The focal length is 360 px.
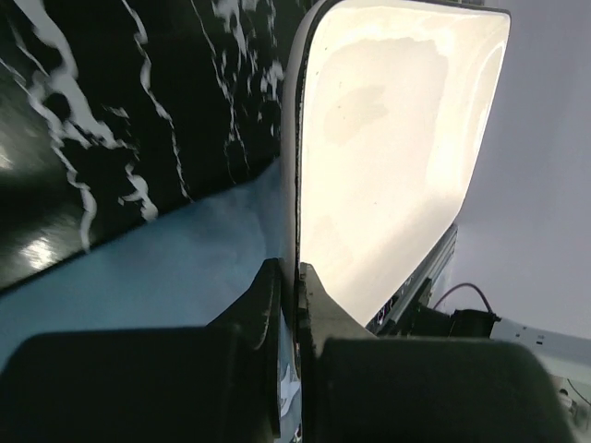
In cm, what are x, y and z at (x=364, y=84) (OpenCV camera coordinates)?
(3.0, -6.4, 16.2)

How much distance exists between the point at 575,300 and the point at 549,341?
1.250 feet

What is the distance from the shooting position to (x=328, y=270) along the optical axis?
0.594ft

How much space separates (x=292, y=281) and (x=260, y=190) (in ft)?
0.468

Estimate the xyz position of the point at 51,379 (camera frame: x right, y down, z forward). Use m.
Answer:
(-0.022, 0.014, 0.031)

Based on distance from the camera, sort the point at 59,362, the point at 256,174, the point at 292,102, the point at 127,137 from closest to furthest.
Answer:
the point at 59,362 < the point at 292,102 < the point at 127,137 < the point at 256,174

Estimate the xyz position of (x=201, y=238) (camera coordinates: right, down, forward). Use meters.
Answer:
(-0.058, 0.008, 0.218)

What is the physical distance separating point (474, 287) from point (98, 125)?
3.155 feet

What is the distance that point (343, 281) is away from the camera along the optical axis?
0.196 meters

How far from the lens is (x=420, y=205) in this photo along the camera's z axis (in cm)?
26.0

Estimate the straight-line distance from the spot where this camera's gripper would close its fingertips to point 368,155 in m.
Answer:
0.077

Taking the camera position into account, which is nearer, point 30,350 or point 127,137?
point 30,350

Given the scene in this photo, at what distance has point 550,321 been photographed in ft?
2.818

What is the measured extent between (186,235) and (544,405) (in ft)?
0.650

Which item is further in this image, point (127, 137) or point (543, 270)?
point (543, 270)

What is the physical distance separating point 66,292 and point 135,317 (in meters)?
0.042

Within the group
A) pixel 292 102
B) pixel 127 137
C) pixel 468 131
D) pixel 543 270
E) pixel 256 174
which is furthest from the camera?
pixel 543 270

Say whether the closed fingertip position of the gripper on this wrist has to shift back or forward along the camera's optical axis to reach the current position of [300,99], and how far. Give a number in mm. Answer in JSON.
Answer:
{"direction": "back", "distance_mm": 51}

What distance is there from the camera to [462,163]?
291mm

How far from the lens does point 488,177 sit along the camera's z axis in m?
0.788

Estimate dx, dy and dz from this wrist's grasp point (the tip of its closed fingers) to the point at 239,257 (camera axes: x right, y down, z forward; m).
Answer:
(-0.038, 0.004, 0.100)

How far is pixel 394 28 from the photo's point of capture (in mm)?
162

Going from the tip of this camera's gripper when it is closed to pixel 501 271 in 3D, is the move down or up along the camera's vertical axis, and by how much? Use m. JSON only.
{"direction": "down", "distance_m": 0.096}

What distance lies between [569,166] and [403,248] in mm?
652

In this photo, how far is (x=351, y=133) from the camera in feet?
0.548

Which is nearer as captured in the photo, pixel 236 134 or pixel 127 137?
pixel 127 137

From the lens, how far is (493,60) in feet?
0.846
